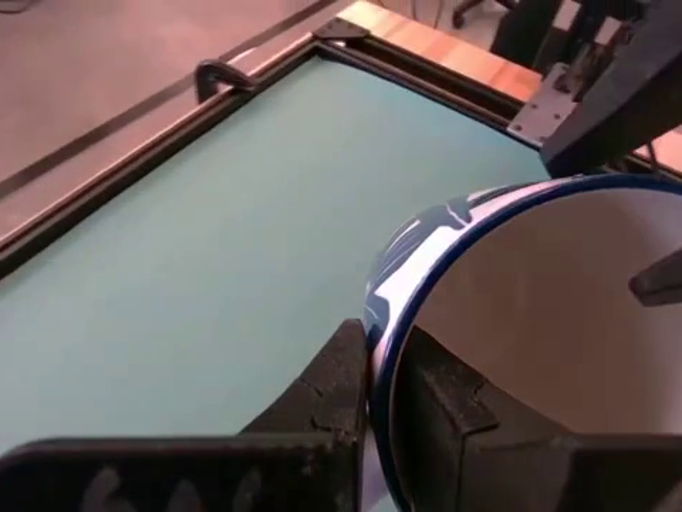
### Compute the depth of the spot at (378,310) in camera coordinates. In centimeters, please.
About 10 centimeters

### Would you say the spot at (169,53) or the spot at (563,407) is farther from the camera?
The spot at (169,53)

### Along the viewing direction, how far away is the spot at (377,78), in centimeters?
About 63 centimeters

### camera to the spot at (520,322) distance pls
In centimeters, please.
About 12 centimeters

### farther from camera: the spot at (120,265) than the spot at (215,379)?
Yes

